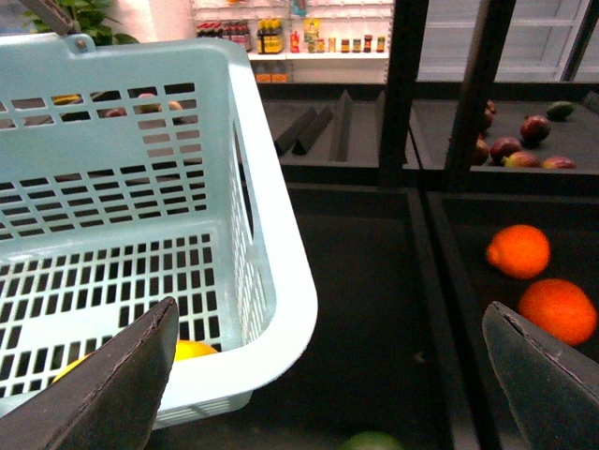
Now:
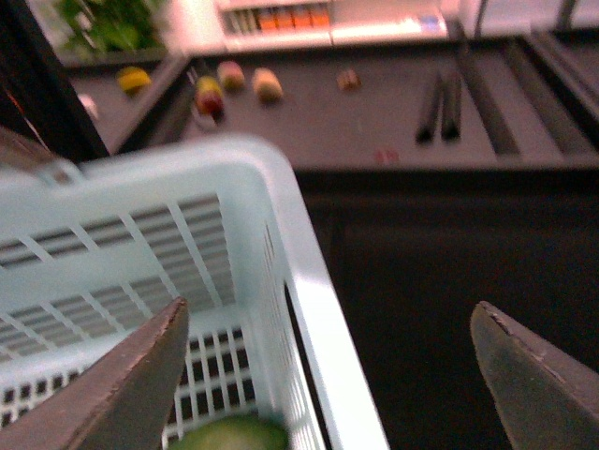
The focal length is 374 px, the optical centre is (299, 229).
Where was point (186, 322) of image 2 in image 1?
on the gripper
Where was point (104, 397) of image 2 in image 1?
on the gripper
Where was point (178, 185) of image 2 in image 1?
[164, 68]
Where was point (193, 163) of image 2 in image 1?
[177, 52]
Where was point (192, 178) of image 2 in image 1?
[175, 63]
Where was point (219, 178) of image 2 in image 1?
[195, 67]
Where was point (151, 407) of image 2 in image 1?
on the gripper
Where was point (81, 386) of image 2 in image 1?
on the gripper
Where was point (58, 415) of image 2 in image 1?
on the gripper
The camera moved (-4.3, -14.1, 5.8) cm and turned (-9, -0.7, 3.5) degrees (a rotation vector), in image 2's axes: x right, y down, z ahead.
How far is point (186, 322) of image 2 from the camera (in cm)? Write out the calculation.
In image 1: it moves with the camera, so can't triangulate
Estimated depth ≈ 10.1 cm
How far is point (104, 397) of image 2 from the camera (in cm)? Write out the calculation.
In image 1: it moves with the camera, so can't triangulate
Estimated depth ≈ 6.4 cm
